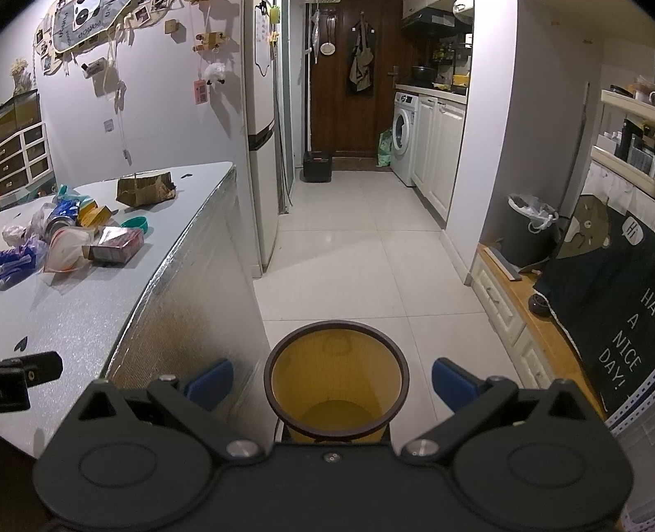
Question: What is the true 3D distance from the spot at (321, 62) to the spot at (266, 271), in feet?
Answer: 7.7 ft.

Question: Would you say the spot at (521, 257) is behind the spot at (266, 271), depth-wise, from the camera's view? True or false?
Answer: False.

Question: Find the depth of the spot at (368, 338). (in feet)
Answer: 1.9 ft.

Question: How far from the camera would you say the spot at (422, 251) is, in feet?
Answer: 5.8 ft.

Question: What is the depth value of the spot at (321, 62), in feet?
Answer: 8.6 ft.

